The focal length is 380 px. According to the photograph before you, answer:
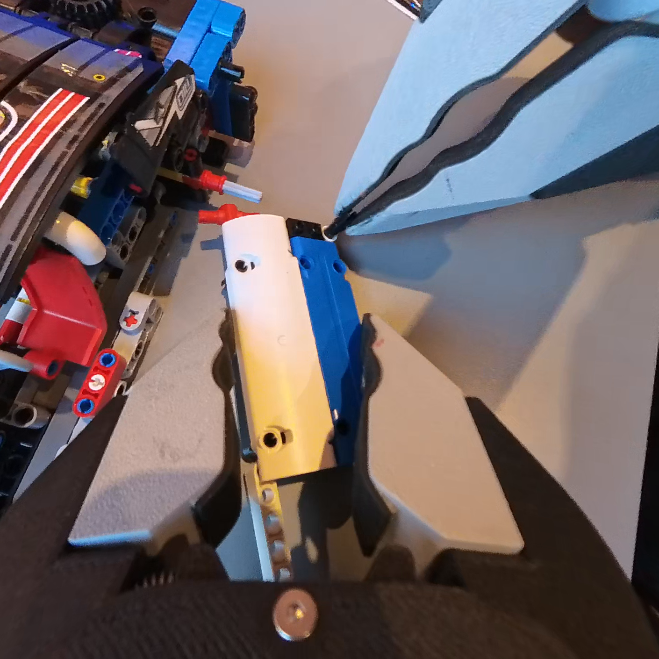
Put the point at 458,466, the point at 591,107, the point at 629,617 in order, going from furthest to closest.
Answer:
the point at 591,107 → the point at 458,466 → the point at 629,617

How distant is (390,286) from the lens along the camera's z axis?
170 millimetres

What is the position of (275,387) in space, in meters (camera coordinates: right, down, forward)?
(-0.019, 0.020, 0.125)

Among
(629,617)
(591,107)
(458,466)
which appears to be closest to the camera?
(629,617)

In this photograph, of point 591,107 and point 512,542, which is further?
point 591,107

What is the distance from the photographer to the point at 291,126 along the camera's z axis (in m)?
0.188

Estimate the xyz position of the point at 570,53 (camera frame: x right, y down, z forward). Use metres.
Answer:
(0.062, -0.071, 0.109)

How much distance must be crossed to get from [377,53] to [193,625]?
9.85 inches

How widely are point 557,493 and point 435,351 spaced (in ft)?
0.312

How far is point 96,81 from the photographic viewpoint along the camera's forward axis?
0.324ft

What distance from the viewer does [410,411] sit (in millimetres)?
89

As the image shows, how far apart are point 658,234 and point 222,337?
223 mm

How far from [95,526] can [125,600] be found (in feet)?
0.057

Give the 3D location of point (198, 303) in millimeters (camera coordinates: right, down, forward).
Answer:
(-55, -10, 152)

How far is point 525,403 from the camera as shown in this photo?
0.540ft

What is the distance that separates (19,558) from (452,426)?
84 mm

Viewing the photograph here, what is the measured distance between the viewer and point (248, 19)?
0.204 meters

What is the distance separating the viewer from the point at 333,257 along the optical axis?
0.157 meters

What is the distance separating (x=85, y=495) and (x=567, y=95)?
0.148 meters

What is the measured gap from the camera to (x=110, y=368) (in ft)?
0.387

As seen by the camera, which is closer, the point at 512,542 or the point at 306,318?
the point at 512,542

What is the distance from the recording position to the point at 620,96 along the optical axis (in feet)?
0.348
